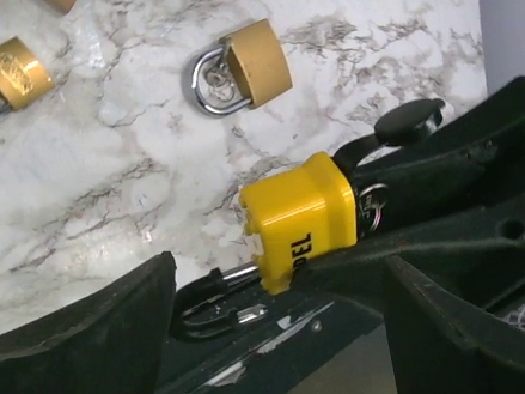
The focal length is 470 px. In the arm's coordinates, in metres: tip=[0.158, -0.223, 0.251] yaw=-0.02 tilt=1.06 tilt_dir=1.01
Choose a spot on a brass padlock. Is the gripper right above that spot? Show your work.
Brass padlock: at (17, 77)
Spot straight below the gripper: (258, 263)
Offset right in the picture ≈ -0.028 m
Offset up in the picture ≈ 0.096 m
Picture right, in the arm's axes = (cos(yaw), sin(yaw)) = (cos(-0.02), sin(-0.02)) = (1.000, -0.020)
Picture up, in the arm's axes = (-sin(yaw), cos(yaw)) = (0.020, 1.000)
Move = offset right × picture right + offset up × picture up = -0.028 × (1.000, -0.020) + 0.096 × (0.020, 1.000) = (-0.026, 0.097) m
Goal = tip + move = (0.158, -0.223) + (-0.026, 0.097) = (0.132, -0.126) m
Length of the move = √((-0.026)² + 0.097²) = 0.100 m
Lined up (within 0.02 m)? 0.100 ≥ 0.02, so no
